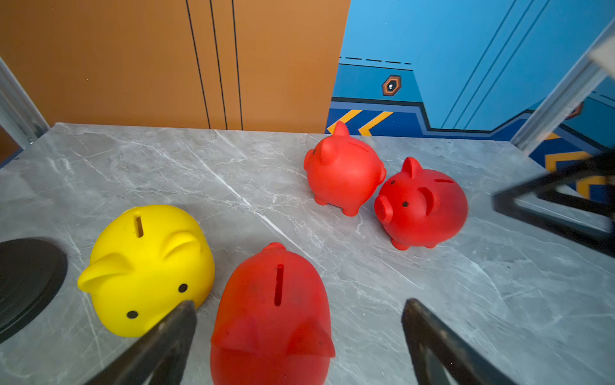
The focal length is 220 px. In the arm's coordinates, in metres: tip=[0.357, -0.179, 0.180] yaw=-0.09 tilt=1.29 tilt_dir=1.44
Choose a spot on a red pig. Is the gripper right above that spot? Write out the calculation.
Red pig: pixel (272, 344)
Going straight down, the gripper lands at: (286, 351)
Offset right in the picture ≈ -0.009 m
Offset up in the picture ≈ 0.003 m
Picture right, in the arm's axes = (cos(yaw), sin(yaw)) = (cos(-0.09), sin(-0.09)) = (0.996, -0.090)
Picture up, in the arm's axes = (-sin(yaw), cos(yaw)) = (0.090, 0.996)
Move = offset right × picture right + offset up × picture up = -0.009 × (0.996, -0.090) + 0.003 × (0.090, 0.996) = (-0.009, 0.004) m
Target = tip + move = (0.357, -0.179) + (-0.009, 0.004) = (0.348, -0.175) m
Length of the move = √((-0.009)² + 0.004²) = 0.010 m
Lined up (within 0.02 m)? 0.010 < 0.02, so yes
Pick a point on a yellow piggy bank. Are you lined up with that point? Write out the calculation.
Yellow piggy bank: pixel (150, 269)
Going straight down, the gripper lands at: (286, 351)
Offset right in the picture ≈ -0.109 m
Offset up in the picture ≈ 0.047 m
Picture right, in the arm's axes = (cos(yaw), sin(yaw)) = (cos(-0.09), sin(-0.09)) = (0.996, -0.090)
Picture up, in the arm's axes = (-sin(yaw), cos(yaw)) = (0.090, 0.996)
Move = offset right × picture right + offset up × picture up = -0.109 × (0.996, -0.090) + 0.047 × (0.090, 0.996) = (-0.104, 0.057) m
Target = tip + move = (0.357, -0.179) + (-0.104, 0.057) = (0.253, -0.122) m
Length of the move = √((-0.104)² + 0.057²) = 0.119 m
Lined up (within 0.02 m)? 0.119 ≥ 0.02, so no
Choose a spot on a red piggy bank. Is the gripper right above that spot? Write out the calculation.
Red piggy bank: pixel (421, 202)
Going straight down, the gripper lands at: (286, 351)
Offset right in the picture ≈ 0.160 m
Offset up in the picture ≈ 0.149 m
Picture right, in the arm's axes = (cos(yaw), sin(yaw)) = (cos(-0.09), sin(-0.09)) = (0.996, -0.090)
Picture up, in the arm's axes = (-sin(yaw), cos(yaw)) = (0.090, 0.996)
Move = offset right × picture right + offset up × picture up = 0.160 × (0.996, -0.090) + 0.149 × (0.090, 0.996) = (0.173, 0.134) m
Target = tip + move = (0.357, -0.179) + (0.173, 0.134) = (0.530, -0.045) m
Length of the move = √(0.173² + 0.134²) = 0.219 m
Lined up (within 0.02 m)? 0.219 ≥ 0.02, so no
